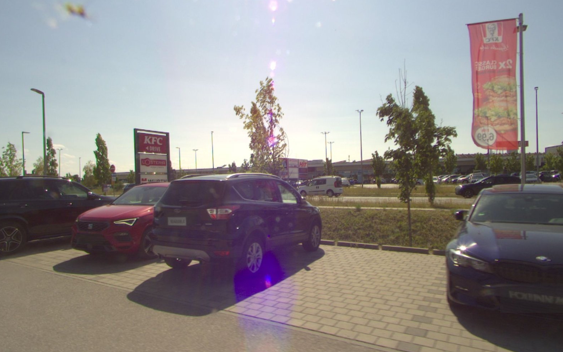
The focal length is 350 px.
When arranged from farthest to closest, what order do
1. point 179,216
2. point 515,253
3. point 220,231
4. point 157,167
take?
point 157,167
point 179,216
point 220,231
point 515,253

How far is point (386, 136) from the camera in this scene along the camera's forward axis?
12.7 meters

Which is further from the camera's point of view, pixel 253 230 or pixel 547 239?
pixel 253 230

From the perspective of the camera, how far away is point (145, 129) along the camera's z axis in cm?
2032

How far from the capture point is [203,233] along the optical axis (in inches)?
206

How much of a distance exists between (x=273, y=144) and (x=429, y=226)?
7035 millimetres

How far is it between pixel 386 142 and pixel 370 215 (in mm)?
4396

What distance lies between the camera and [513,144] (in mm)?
11350

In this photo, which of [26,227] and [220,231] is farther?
[26,227]

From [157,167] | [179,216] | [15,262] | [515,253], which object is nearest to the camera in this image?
[515,253]

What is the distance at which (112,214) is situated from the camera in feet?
23.0

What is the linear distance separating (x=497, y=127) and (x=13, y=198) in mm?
13599

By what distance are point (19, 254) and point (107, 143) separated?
3243cm

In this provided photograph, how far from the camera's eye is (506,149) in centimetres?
1138

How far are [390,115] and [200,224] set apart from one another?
9394mm

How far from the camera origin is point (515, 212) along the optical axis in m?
6.50

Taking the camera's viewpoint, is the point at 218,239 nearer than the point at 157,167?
Yes

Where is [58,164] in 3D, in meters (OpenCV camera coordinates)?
(-28.00, -1.34, 42.99)

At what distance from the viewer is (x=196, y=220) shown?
5.26 m

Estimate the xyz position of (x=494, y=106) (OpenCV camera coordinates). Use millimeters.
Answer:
(6666, -2085, 11425)

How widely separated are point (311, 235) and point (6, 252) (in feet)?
22.7

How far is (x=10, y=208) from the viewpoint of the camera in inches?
307

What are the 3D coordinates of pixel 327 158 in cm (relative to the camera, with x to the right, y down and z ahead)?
(970, -341, 7475)
